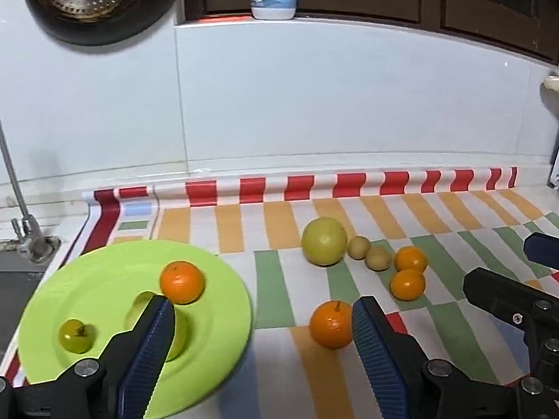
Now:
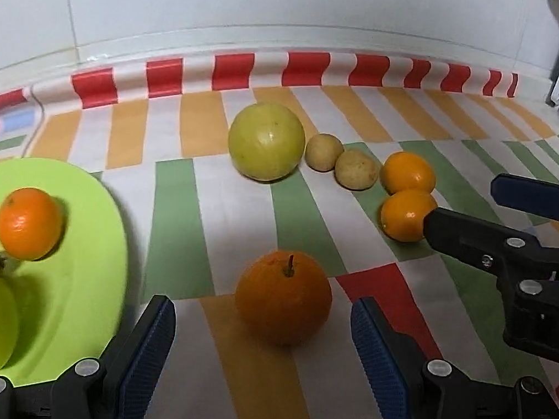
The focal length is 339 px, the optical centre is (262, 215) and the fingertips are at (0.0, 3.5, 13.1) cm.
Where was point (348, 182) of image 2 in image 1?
[373, 266]
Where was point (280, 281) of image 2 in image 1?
[332, 314]
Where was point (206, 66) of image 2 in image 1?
[281, 184]
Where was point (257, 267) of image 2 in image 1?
[320, 308]
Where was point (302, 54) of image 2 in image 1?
[346, 175]
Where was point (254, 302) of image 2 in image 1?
[318, 327]
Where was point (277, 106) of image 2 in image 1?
[331, 220]
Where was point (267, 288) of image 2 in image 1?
[325, 318]
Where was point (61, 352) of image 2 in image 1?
[210, 357]
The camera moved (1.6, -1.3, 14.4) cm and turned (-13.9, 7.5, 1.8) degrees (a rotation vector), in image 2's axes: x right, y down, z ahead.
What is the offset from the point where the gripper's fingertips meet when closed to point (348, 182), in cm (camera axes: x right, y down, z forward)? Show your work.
Same point in image 1: (373, 266)
Lens distortion: too large to triangulate
Depth by eye: about 21.1 cm
Right of the camera = (x - centre x) * depth / focal length = (348 - 262) * 21.1 / 339 = 5.4 cm
Down from the camera = (y - centre y) * depth / focal length = (182 - 215) * 21.1 / 339 = -2.1 cm
Offset = (right, down, depth) - fingertips = (5.4, -2.1, 21.1) - (0.0, 3.5, 13.1) = (5.4, -5.6, 8.0) cm
Would closing now pinch that exact spot? no
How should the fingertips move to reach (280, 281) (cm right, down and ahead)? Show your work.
Same point in image 1: (332, 314)
Lens distortion: too large to triangulate
Depth by eye: about 12.9 cm
Right of the camera = (x - centre x) * depth / focal length = (280 - 262) * 12.9 / 339 = 0.7 cm
Down from the camera = (y - centre y) * depth / focal length = (281 - 215) * 12.9 / 339 = 2.5 cm
Offset = (right, down, depth) - fingertips = (0.7, 2.5, 12.9) - (0.0, 3.5, 13.1) = (0.7, -1.0, -0.2) cm
Would closing now pinch that exact spot? yes
